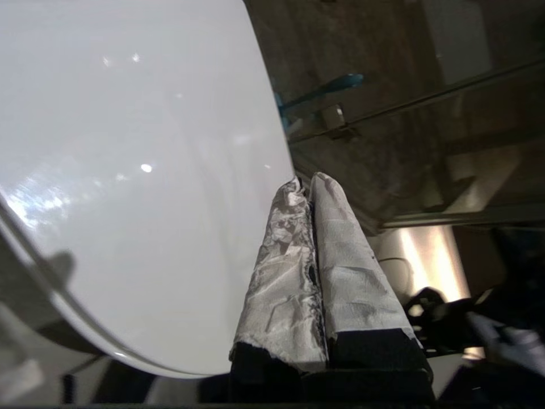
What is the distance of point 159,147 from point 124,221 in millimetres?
95

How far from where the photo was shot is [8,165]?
33.0 cm

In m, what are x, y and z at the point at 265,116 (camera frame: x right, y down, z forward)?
(-0.010, -0.128, 0.539)

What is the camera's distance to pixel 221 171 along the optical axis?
0.48m

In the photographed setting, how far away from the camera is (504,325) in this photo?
545 mm

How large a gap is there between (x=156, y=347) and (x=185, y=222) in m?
0.14

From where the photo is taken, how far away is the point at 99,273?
0.37 metres

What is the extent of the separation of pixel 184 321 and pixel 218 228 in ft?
0.39

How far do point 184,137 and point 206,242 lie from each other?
13.1 cm

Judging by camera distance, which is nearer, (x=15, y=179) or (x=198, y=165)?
(x=15, y=179)

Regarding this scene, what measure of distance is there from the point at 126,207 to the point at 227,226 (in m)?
0.13

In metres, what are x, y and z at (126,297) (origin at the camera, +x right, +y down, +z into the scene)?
(-0.154, 0.098, 0.387)

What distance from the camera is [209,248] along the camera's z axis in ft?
1.51

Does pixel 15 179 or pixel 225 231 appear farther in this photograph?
pixel 225 231

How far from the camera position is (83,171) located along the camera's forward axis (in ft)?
1.22

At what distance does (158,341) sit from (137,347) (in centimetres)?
2.4

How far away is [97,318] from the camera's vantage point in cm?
36.7

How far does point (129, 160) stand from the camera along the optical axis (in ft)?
1.32

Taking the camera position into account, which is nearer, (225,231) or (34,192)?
(34,192)

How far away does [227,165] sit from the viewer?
1.605 feet

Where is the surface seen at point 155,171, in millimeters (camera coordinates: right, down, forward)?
(-134, -38, 423)
